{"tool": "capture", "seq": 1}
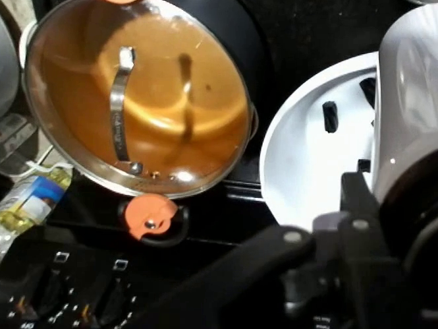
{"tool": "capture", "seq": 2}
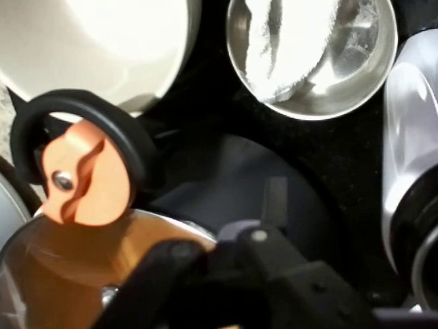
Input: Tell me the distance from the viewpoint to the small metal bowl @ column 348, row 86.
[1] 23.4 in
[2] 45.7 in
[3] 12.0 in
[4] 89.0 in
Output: 3
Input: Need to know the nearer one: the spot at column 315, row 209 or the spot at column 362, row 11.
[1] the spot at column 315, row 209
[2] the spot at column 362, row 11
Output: 2
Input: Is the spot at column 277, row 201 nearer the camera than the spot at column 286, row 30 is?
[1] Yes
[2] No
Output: 1
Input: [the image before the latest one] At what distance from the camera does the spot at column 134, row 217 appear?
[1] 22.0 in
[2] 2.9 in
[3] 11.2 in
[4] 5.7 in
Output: 1
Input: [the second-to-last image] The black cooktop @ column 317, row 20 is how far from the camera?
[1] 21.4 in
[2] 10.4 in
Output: 1
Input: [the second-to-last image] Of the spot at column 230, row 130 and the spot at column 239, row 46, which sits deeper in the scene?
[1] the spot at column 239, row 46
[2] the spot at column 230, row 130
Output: 2
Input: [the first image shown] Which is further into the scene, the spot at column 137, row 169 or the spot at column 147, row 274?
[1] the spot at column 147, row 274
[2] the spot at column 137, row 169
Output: 1
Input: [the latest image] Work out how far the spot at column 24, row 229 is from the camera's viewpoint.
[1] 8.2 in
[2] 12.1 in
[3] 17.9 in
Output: 2
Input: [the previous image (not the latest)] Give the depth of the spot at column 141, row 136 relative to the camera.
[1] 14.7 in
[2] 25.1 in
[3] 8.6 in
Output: 2
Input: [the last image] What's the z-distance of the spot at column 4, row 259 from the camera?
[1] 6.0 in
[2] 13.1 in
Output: 2
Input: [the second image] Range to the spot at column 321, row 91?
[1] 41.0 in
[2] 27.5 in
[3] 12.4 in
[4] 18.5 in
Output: 3
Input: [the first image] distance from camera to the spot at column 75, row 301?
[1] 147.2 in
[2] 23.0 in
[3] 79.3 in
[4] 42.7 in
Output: 2
